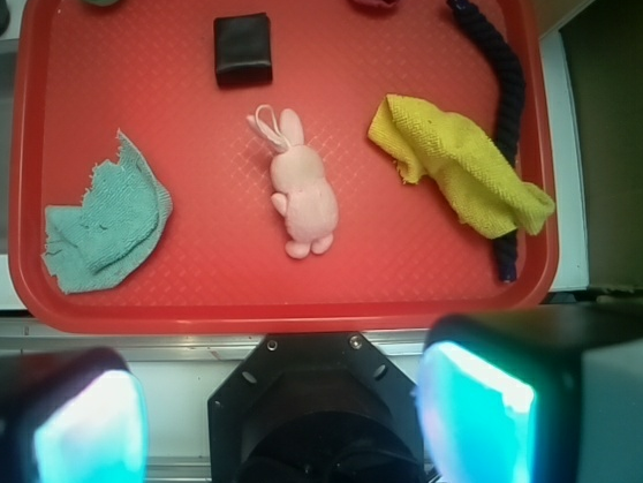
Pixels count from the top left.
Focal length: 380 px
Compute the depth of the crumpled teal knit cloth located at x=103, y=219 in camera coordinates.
roughly 0.256 m
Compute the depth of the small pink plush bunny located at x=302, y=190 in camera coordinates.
roughly 0.248 m
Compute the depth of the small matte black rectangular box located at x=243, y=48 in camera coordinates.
roughly 0.265 m
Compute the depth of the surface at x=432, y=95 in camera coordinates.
roughly 0.299 m
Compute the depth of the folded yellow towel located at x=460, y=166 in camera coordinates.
roughly 0.255 m
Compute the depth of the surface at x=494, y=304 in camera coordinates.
roughly 0.289 m
